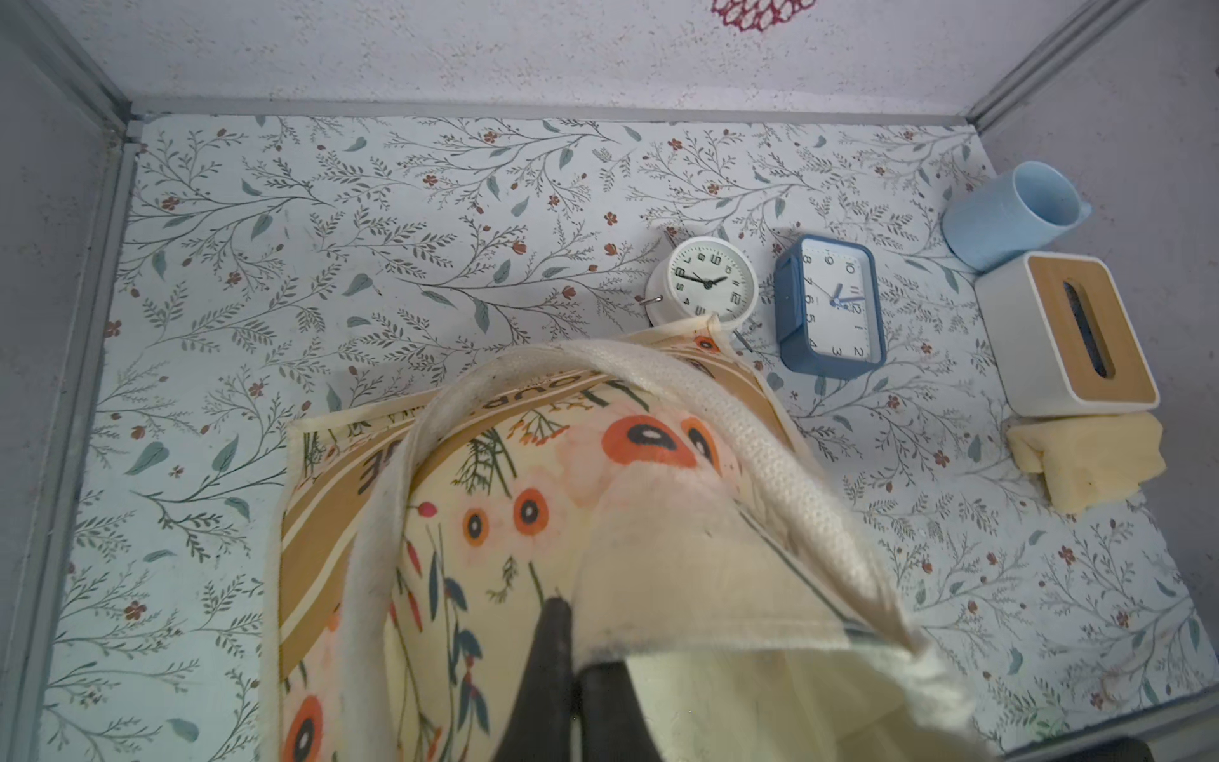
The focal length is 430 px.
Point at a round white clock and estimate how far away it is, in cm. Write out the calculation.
Position in the image: (705, 279)
Edge pixels: (649, 278), (757, 286)
Span in the image = √((757 - 649)² + (286 - 278)²) = 108 px
Actual span ≈ 11.1 cm
Depth = focal length × actual span / span in the image = 430 × 11.1 / 108 = 44.2 cm
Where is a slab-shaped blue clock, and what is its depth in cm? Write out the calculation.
Position in the image: (827, 294)
Edge pixels: (817, 236), (836, 377)
Span in the image = √((836 - 817)² + (377 - 236)²) = 142 px
Actual span ≈ 15.3 cm
Depth = focal length × actual span / span in the image = 430 × 15.3 / 142 = 46.3 cm
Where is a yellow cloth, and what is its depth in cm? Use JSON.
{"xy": [1085, 480], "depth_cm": 45.9}
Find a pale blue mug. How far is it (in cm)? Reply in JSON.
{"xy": [1026, 207], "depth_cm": 48.0}
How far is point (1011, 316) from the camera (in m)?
0.503
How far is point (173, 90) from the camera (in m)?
0.467
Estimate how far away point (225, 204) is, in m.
0.435
